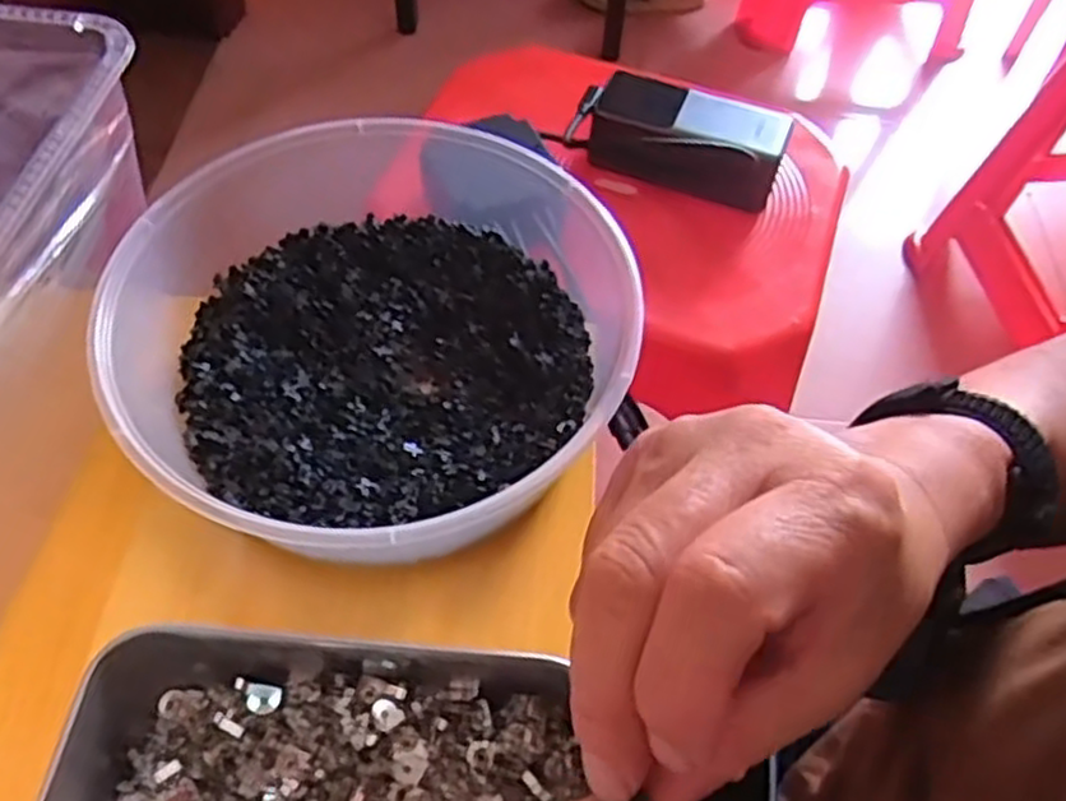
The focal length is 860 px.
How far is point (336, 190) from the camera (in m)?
0.40
